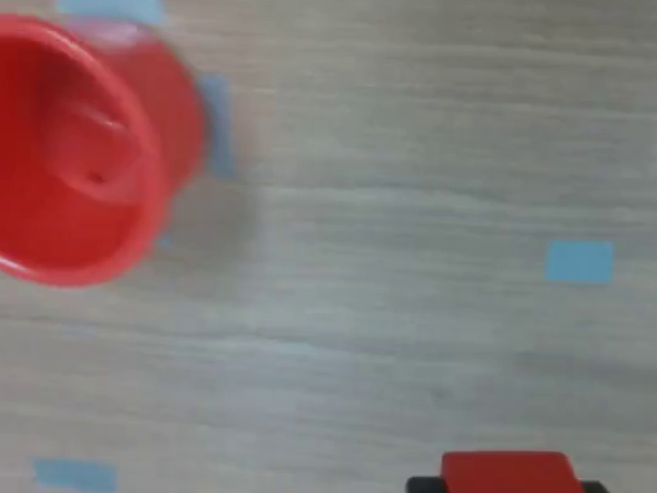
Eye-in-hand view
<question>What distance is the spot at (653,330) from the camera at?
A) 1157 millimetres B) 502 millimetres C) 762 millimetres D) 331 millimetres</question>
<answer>D)</answer>
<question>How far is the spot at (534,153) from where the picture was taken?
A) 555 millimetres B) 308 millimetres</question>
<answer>B)</answer>
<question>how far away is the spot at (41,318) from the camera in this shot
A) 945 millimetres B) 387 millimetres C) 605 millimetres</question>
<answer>B)</answer>
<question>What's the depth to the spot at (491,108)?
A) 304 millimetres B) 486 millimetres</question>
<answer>A)</answer>
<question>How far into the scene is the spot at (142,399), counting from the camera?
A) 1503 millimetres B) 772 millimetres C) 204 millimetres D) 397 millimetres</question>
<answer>D)</answer>
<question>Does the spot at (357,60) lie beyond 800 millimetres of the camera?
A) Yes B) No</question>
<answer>B)</answer>
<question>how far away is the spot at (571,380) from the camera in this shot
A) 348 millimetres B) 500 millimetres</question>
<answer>A)</answer>
